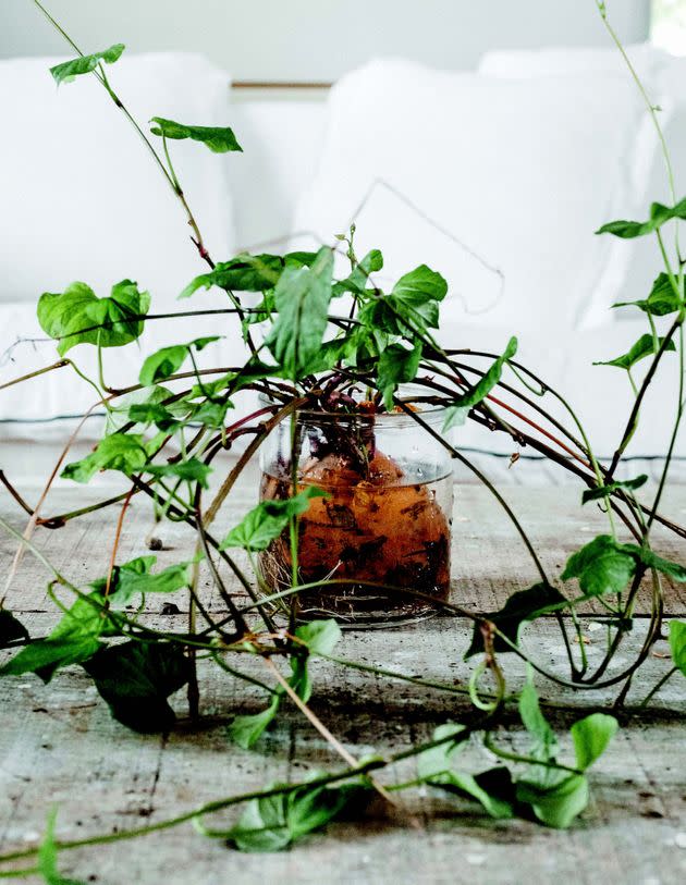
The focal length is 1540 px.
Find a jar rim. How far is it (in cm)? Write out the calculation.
Location: (377, 417)
Edges: (259, 400), (444, 413)
Size in pixels = √((444 − 259)² + (413 − 400)²) = 185 px
Physical size ≈ 11.5 cm
Depth = focal length × physical size / size in pixels = 1540 × 11.5 / 185 = 95.7 cm
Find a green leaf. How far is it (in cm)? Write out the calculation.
Location: (292, 815)
Edges: (228, 838), (367, 787)
Size in pixels = √((367 − 228)² + (838 − 787)²) = 148 px
Physical size ≈ 7.2 cm
Depth = focal length × physical size / size in pixels = 1540 × 7.2 / 148 = 74.9 cm
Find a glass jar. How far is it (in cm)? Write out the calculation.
Location: (363, 513)
Edges: (352, 415), (374, 619)
Size in pixels = √((374 − 352)² + (619 − 415)²) = 205 px
Physical size ≈ 12.9 cm
Depth = focal length × physical size / size in pixels = 1540 × 12.9 / 205 = 96.9 cm
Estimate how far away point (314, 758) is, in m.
0.810
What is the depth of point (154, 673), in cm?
83.6
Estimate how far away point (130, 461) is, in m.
0.856
